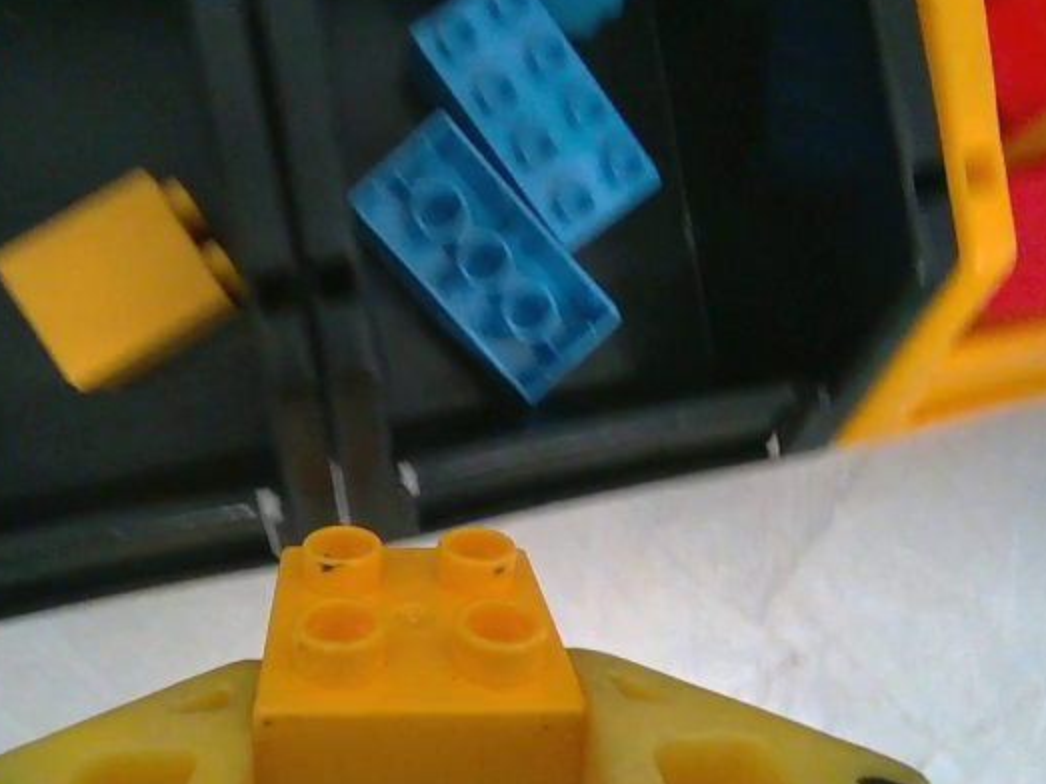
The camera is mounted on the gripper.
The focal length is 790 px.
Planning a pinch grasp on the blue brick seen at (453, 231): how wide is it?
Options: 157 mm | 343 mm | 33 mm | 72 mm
33 mm
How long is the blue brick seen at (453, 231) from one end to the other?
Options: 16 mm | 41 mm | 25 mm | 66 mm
66 mm
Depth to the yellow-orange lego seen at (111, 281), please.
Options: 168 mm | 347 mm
168 mm
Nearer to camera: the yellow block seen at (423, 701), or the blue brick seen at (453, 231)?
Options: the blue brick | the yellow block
the yellow block
